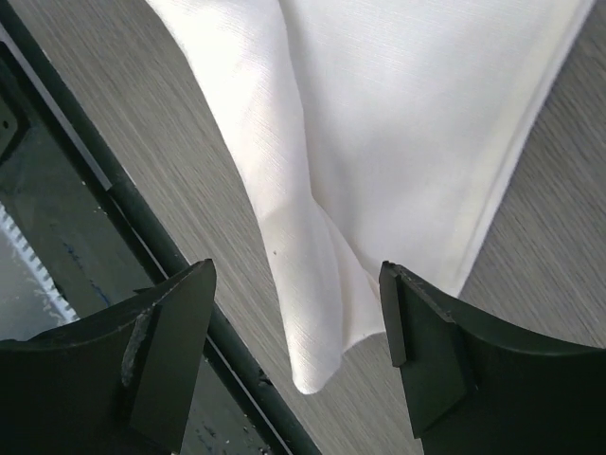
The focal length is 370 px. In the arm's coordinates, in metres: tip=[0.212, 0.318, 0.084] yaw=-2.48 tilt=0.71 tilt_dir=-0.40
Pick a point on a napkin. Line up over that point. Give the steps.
Napkin: at (375, 118)
Spot straight below the gripper: (324, 248)
Offset right in the picture: about 0.014 m
Offset up in the picture: about 0.060 m
Picture right, in the arm's axes = (cos(yaw), sin(yaw)) = (cos(-2.48), sin(-2.48)) = (-0.789, -0.614)
Picture up, in the arm's axes = (-sin(yaw), cos(yaw)) = (0.614, -0.789)
Move = offset right * picture right + offset up * picture up = 0.014 * (-0.789, -0.614) + 0.060 * (0.614, -0.789) = (0.026, -0.056) m
Target = tip + move = (0.212, 0.318) + (0.026, -0.056) = (0.238, 0.262) m
Distance to move = sqrt(0.026^2 + (-0.056)^2) = 0.062 m
Lined up before the move (within 0.02 m)? 0.062 >= 0.02, so no
